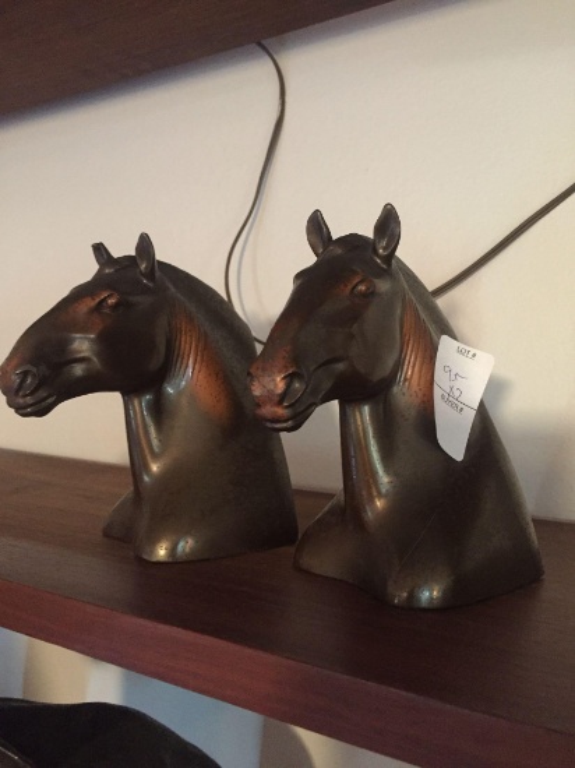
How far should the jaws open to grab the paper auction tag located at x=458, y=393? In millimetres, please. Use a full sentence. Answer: The estimated width of the paper auction tag located at x=458, y=393 is 20 mm.
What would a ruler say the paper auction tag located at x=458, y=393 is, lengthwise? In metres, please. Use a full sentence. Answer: From one end to the other, the paper auction tag located at x=458, y=393 is roughly 0.046 m.
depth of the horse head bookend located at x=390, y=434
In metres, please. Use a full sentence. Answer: The distance from the camera to the horse head bookend located at x=390, y=434 is 0.439 m.
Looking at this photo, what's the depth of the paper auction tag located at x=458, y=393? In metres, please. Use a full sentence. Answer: From the viewpoint of this photo, the paper auction tag located at x=458, y=393 is 0.431 m away.
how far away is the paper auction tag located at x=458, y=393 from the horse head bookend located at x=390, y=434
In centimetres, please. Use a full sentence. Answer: Taking depth into account, the horse head bookend located at x=390, y=434 and the paper auction tag located at x=458, y=393 are 3.3 cm apart.
